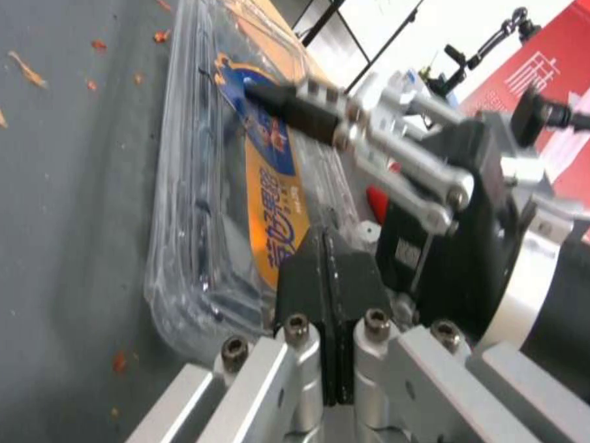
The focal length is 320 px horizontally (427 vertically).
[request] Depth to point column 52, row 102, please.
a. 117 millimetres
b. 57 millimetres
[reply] a
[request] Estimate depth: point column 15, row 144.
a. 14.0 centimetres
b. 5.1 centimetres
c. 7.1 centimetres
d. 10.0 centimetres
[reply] d
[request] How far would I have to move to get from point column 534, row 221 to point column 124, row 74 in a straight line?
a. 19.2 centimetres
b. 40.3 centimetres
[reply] a
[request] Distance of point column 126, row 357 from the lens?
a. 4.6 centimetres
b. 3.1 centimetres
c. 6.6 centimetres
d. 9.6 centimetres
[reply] d
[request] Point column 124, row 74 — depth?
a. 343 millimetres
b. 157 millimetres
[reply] b
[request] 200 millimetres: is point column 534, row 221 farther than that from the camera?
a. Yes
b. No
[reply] b
